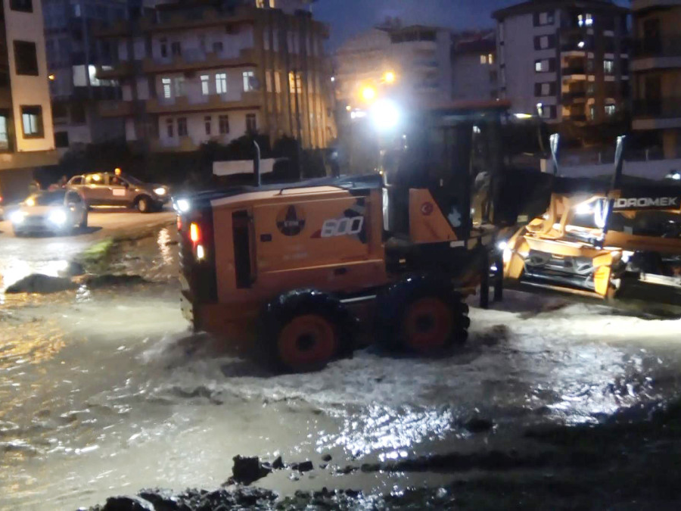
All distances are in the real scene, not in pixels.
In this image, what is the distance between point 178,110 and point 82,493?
5433 cm

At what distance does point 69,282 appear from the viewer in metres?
19.7

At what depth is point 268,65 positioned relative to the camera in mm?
59412

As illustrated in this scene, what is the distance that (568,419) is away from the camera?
901cm

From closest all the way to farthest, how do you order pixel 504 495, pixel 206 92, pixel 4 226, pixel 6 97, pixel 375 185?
pixel 504 495
pixel 375 185
pixel 4 226
pixel 6 97
pixel 206 92

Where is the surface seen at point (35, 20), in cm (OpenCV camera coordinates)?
(-1524, -1176, 4841)

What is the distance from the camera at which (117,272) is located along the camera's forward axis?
21539 mm

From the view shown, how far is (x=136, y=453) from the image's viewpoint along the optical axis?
892cm

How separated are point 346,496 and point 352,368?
4018mm

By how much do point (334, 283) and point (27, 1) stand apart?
41.2m

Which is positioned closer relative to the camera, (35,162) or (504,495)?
(504,495)

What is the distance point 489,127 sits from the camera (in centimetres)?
1244

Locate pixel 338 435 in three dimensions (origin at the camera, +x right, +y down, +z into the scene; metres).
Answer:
(-0.02, 1.71, 9.06)

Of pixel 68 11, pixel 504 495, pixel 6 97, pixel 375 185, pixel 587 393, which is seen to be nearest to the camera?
pixel 504 495

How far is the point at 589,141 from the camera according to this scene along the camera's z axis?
60.9 m

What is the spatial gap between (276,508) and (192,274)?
517 centimetres

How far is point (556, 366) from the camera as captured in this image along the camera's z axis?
11.0 m

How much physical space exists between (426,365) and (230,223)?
9.46 ft

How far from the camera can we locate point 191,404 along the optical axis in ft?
34.1

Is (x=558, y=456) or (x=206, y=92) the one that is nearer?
(x=558, y=456)

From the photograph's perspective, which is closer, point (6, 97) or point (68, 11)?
point (6, 97)

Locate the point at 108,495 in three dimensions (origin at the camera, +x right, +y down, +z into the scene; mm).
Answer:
(-1874, 1941, 7810)

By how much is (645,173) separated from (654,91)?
10.0m
